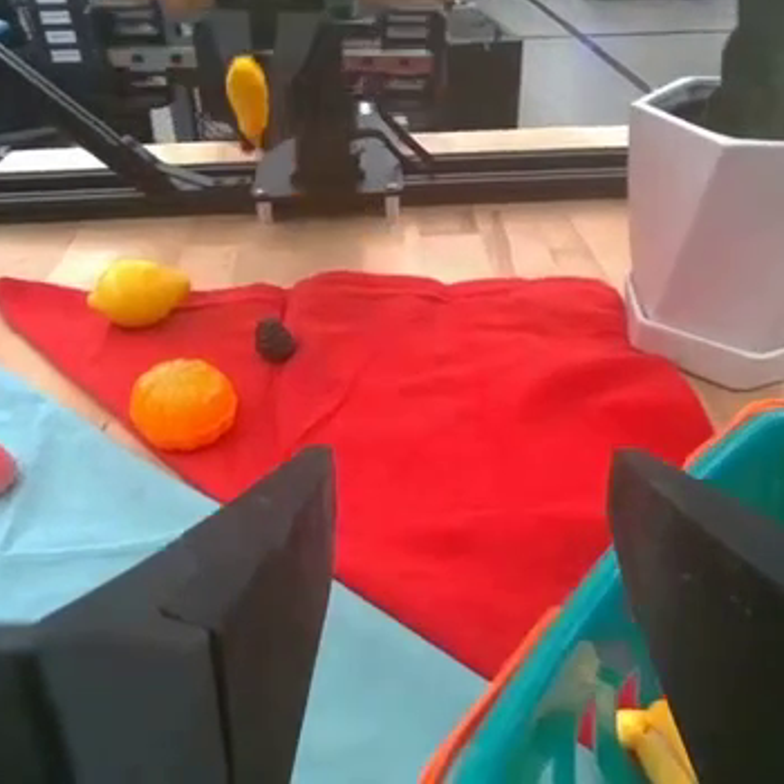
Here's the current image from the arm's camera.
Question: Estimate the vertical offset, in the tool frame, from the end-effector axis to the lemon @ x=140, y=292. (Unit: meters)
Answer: 0.056 down

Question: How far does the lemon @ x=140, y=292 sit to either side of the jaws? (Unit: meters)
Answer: 0.172 to the left

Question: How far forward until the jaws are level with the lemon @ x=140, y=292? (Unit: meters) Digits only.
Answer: 0.350

